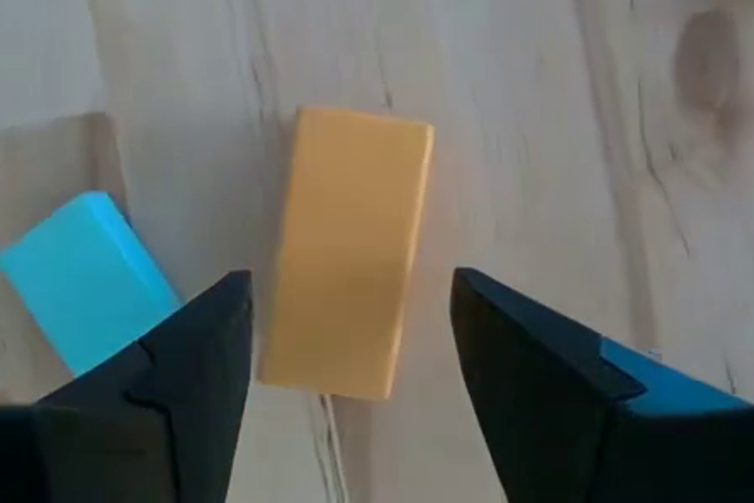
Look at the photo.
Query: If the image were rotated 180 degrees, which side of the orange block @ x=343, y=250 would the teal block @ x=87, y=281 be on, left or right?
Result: right
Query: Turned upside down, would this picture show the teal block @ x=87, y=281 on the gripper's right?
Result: yes
